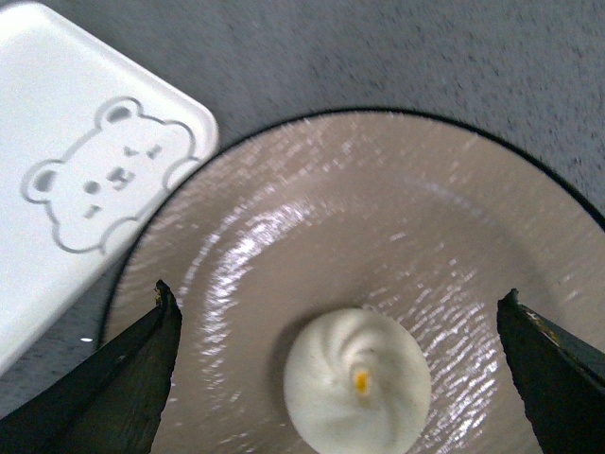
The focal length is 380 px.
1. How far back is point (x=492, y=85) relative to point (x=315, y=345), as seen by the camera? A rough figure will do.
about 0.09 meters
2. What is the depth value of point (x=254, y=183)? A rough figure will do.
about 0.19 meters
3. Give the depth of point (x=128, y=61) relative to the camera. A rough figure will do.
about 0.29 meters
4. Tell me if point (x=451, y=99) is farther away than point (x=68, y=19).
no
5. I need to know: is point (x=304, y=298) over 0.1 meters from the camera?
yes
